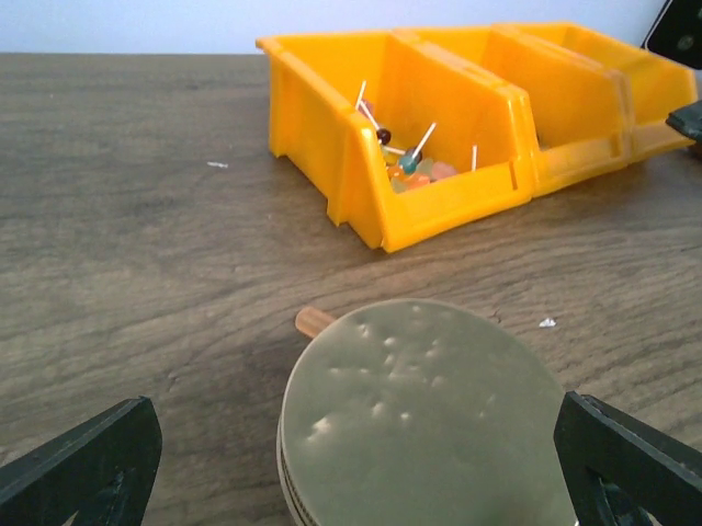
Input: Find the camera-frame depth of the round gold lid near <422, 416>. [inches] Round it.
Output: 5 in
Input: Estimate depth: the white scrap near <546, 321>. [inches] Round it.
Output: 10 in
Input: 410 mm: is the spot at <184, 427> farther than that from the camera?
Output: no
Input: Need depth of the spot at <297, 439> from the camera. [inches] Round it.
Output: 4 in
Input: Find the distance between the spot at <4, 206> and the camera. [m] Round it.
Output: 0.26 m
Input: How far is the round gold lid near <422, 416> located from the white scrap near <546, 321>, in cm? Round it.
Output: 16 cm
